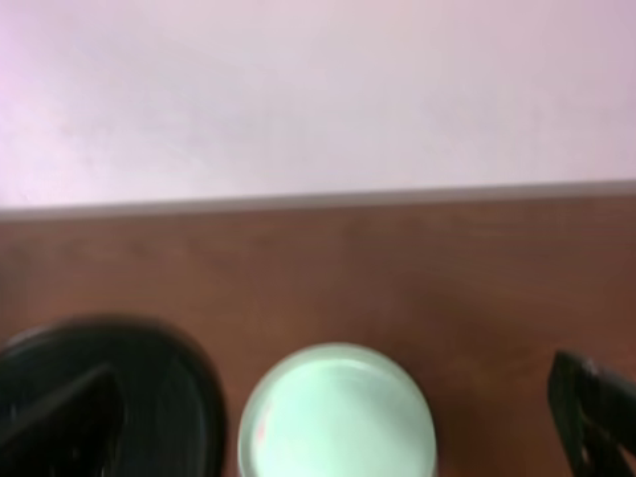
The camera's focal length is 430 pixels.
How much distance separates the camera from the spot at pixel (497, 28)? 21.4 in
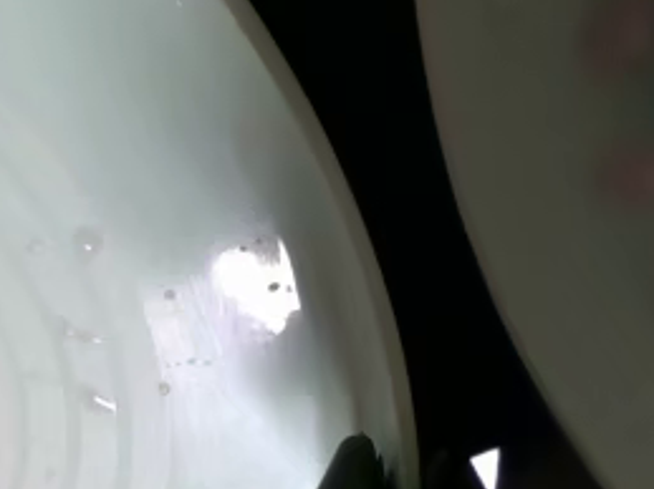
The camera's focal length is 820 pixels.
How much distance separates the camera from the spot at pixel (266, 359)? 3.8 in
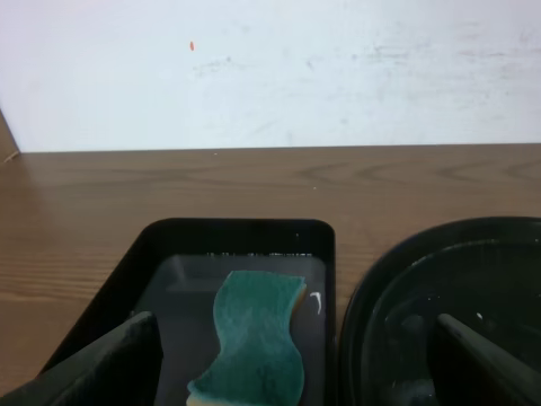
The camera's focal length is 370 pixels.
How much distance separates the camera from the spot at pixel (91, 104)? 24.0 in
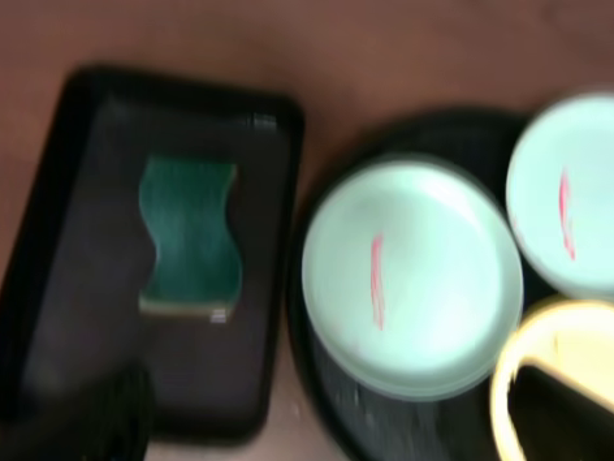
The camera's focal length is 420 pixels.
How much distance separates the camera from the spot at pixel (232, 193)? 14.3 in
